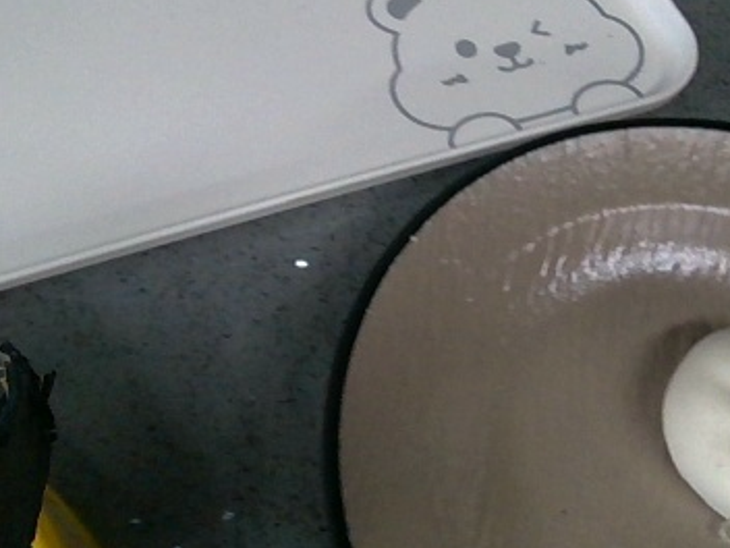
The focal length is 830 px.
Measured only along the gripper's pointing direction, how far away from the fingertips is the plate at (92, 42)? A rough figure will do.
291 millimeters
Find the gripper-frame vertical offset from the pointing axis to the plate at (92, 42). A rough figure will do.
down 42 millimeters
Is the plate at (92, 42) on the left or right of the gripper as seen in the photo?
left
